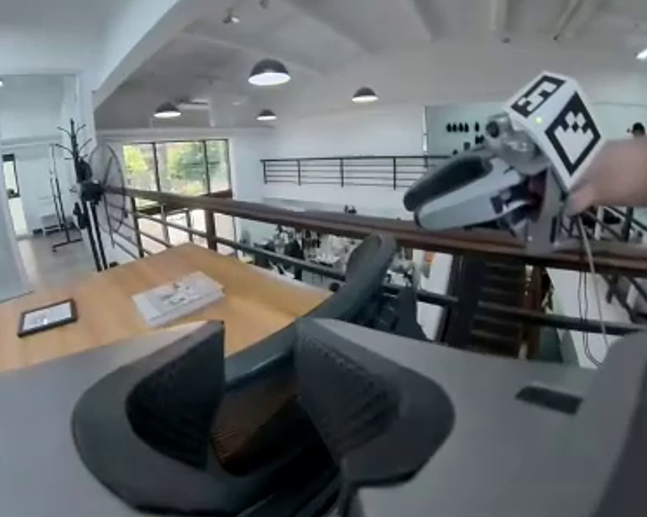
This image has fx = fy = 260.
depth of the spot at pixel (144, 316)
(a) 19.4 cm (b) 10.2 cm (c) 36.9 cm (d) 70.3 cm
(d) 70.3 cm
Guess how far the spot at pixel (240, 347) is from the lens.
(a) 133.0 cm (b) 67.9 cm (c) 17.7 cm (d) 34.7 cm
(b) 67.9 cm
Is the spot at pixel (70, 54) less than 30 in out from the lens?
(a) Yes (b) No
(b) No
